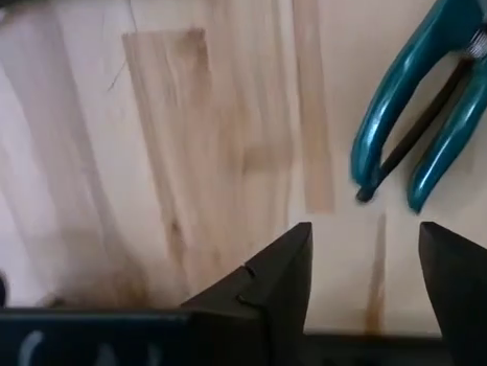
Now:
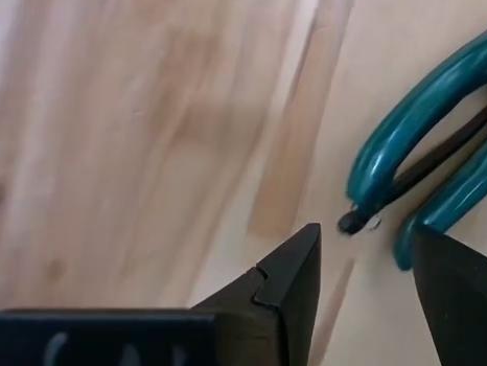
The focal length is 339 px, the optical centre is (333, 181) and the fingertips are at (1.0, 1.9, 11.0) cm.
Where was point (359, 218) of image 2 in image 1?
[367, 192]
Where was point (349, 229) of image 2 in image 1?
[364, 199]
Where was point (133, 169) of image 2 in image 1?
[230, 197]
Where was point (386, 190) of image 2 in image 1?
[379, 167]
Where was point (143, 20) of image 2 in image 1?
[199, 110]
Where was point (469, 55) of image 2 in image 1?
[416, 45]
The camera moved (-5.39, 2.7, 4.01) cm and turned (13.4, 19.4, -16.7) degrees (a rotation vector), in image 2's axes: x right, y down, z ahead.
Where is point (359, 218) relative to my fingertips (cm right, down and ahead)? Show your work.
Same point in image 1: (367, 192)
Lens distortion: small
Corrected for the turn = (367, 192) rotated by (-13.4, -19.4, 16.7) degrees = (234, 267)
Shift in x = 234 − 359 = -125 px
Pixels from centre = 234 − 333 = -99 px
Depth = (focal length × move right − pixels from centre × move ahead) / shift = (339 × (-5.39) − (-99) × 4.01) / (-125) = (-1827.21 − (-396.99)) / (-125) = -1430.22 / (-125) = 11.4 cm
Right of the camera = (x − centre x) × depth / focal length = (359 − 333) × 11.4 / 339 = 0.9 cm
Down from the camera = (y − centre y) × depth / focal length = (218 − 181) × 11.4 / 339 = 1.2 cm
From the fingertips = (right, down, depth) − fingertips = (0.9, 1.2, 11.4) − (1.0, 1.9, 11.0) = (-0.1, -0.7, 0.4) cm
If I closed now, would that point be between the fingertips? maybe
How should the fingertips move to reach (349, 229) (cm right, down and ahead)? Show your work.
Same point in image 1: (364, 199)
Lens distortion: small
Corrected for the turn = (364, 199) rotated by (-13.4, -19.4, 16.7) degrees = (228, 274)
Shift in x = 228 − 349 = -121 px
Pixels from centre = 228 − 333 = -105 px
Depth = (focal length × move right − pixels from centre × move ahead) / shift = (339 × (-5.39) − (-105) × 4.01) / (-121) = (-1827.21 − (-421.05)) / (-121) = -1406.16 / (-121) = 11.6 cm
Right of the camera = (x − centre x) × depth / focal length = (349 − 333) × 11.6 / 339 = 0.5 cm
Down from the camera = (y − centre y) × depth / focal length = (229 − 181) × 11.6 / 339 = 1.6 cm
From the fingertips = (right, down, depth) − fingertips = (0.5, 1.6, 11.6) − (1.0, 1.9, 11.0) = (-0.5, -0.3, 0.6) cm
If I closed now, would that point be between the fingertips? maybe
